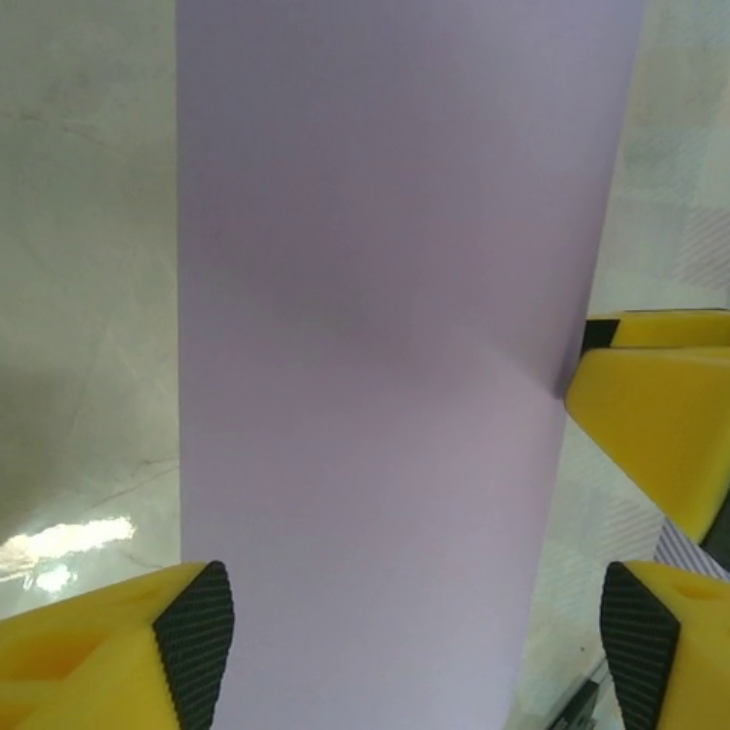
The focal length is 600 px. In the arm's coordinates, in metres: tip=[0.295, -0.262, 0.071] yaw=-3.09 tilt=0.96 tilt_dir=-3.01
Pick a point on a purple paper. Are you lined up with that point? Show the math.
Purple paper: at (396, 163)
Spot straight below the gripper: (199, 485)
Error right in the picture: about 0.063 m
Error up in the picture: about 0.059 m
Picture right, in the arm's axes = (cos(yaw), sin(yaw)) = (cos(-3.09), sin(-3.09)) = (-0.999, -0.052)
Picture up, in the arm's axes = (-sin(yaw), cos(yaw)) = (0.052, -0.999)
Move = error right * picture right + error up * picture up = 0.063 * (-0.999, -0.052) + 0.059 * (0.052, -0.999) = (-0.060, -0.062) m
Goal = tip + move = (0.295, -0.262) + (-0.060, -0.062) = (0.235, -0.324) m
Length of the move = sqrt((-0.060)^2 + (-0.062)^2) = 0.086 m
Lined up (within 0.02 m)? 0.086 >= 0.02, so no
